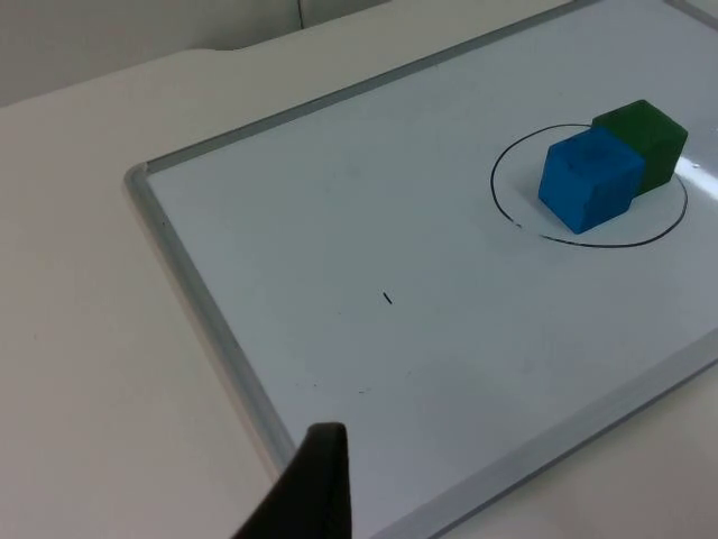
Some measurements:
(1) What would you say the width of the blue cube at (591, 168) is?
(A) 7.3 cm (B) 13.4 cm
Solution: A
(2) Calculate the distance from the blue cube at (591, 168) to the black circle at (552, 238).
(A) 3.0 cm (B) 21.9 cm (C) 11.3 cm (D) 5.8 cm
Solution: D
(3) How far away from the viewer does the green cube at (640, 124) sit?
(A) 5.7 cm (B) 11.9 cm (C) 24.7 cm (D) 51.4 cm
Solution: D
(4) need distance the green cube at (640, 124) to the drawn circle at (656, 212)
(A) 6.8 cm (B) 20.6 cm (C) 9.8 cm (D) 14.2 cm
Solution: A
